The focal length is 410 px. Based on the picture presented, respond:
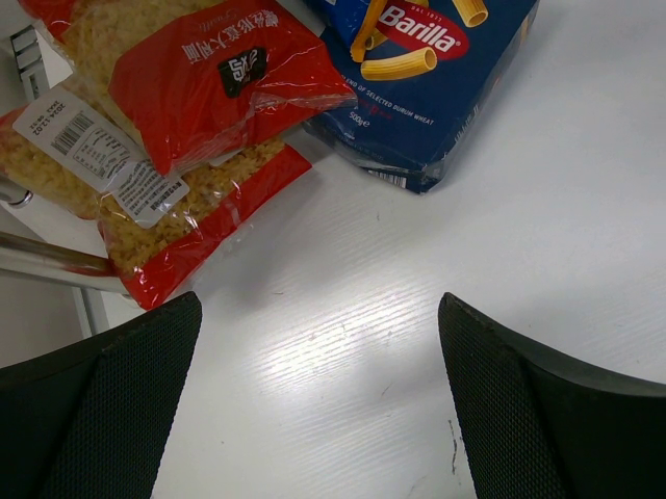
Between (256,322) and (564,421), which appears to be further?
(256,322)

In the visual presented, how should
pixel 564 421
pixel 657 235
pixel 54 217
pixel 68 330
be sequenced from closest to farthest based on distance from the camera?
pixel 564 421
pixel 657 235
pixel 54 217
pixel 68 330

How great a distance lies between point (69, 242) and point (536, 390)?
40.2 cm

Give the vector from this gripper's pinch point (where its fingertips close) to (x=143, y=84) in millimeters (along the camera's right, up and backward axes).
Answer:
(-115, 124, -109)

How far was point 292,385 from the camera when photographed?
0.360 meters

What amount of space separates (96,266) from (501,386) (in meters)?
0.282

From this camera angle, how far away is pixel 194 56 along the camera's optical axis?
0.268 meters

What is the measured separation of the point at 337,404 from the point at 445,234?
175 mm

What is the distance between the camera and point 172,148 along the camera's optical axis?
0.821ft

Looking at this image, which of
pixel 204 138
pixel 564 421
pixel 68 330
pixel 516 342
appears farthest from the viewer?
pixel 68 330

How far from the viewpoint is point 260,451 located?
0.354m

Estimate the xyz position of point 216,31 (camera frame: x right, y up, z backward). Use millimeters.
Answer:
(-79, 152, -277)

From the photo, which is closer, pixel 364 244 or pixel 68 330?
pixel 364 244

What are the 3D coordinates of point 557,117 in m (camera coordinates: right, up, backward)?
(0.200, 0.121, -0.361)

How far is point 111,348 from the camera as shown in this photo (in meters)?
0.092

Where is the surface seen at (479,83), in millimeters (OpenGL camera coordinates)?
(112, 131, -312)

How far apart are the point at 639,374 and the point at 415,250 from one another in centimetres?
19.5

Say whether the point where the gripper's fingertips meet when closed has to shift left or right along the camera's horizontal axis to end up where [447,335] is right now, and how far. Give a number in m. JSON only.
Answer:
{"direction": "right", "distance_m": 0.044}

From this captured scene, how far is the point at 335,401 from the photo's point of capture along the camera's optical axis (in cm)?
35.0

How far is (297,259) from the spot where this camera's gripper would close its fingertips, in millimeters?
235

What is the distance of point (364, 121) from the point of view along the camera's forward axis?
32.8cm

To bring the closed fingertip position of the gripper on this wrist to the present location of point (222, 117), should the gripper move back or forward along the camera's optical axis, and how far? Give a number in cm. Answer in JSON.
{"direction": "forward", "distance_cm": 12.5}

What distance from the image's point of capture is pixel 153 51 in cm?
26.4

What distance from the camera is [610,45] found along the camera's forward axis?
36.4cm

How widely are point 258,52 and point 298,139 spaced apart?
0.126 m

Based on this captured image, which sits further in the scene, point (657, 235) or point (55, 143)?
point (657, 235)

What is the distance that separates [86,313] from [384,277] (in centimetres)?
32.6
